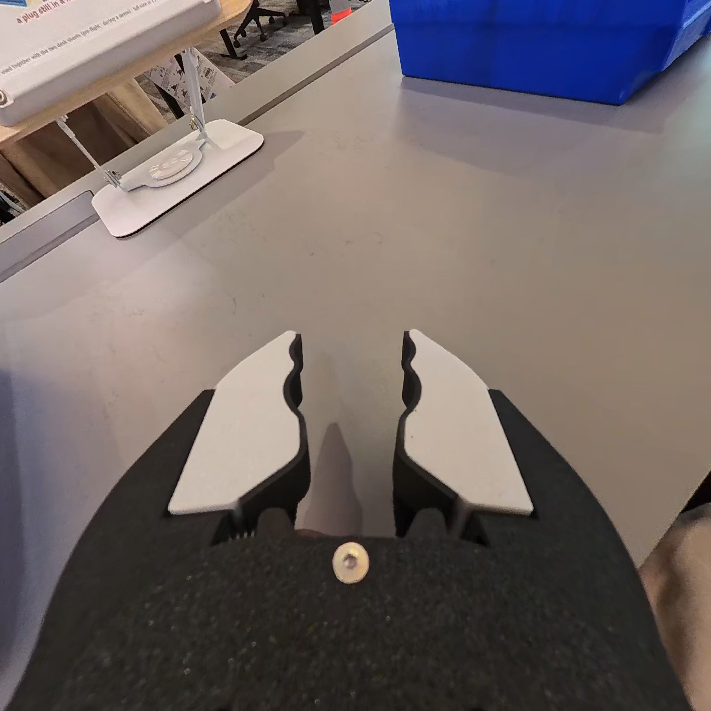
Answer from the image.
**Checking: how far is the bare bench at (423,238) from my camera right now?**
23.6 cm

**Depth check: which is nearer the camera, the point at (86,79) or the point at (672,259)?**
The point at (672,259)

**So how far away from us is the point at (633,351) in this picture?**
15.8 cm

**Which is the more faraway one, the point at (688,441) or the point at (424,139)?**
The point at (424,139)

**Range to the point at (454,417)?**
8.2 cm

**Taking depth into account, what's the distance between the point at (424,139) and the bare bench at (423,238)?**
14.7 cm

**Tell me how far into the scene the point at (589,60) sits, measured from the camera.**
25.0 cm

**Distance, the point at (688,441) to the point at (633,351)?**
4.8 cm

